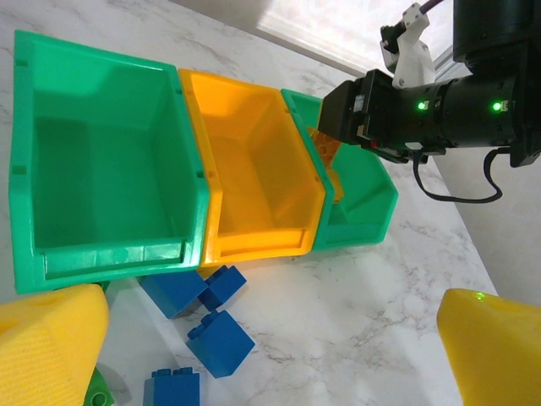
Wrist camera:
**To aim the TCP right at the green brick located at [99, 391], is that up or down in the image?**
To face the green brick located at [99, 391] head-on, the arm should shift in its camera frame down.

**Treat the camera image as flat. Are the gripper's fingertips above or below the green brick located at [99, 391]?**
In the camera image, the gripper's fingertips are above the green brick located at [99, 391].

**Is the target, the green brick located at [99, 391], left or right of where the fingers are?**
For alignment with the green brick located at [99, 391], the direction of travel is left.

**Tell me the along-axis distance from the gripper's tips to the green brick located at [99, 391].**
The forward offset of the green brick located at [99, 391] from the gripper's fingertips along the gripper's axis is 2 inches.

